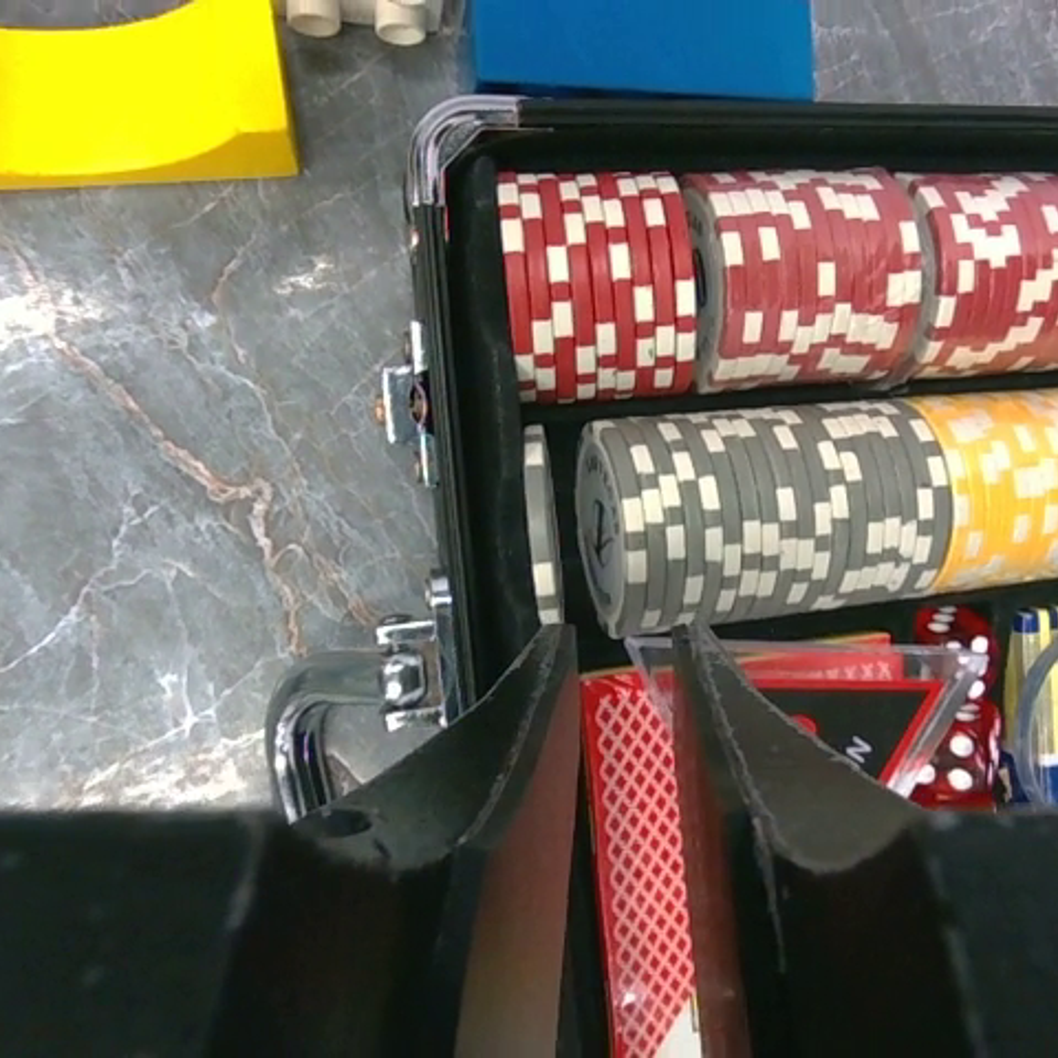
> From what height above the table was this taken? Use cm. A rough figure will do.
20 cm
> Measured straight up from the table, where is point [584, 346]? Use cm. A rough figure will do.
4 cm
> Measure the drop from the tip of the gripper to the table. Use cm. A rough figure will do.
5 cm
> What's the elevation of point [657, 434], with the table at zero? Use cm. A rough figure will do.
4 cm
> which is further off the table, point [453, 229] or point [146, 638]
point [453, 229]
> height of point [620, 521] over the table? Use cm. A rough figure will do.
5 cm
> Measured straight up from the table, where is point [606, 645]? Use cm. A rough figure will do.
3 cm
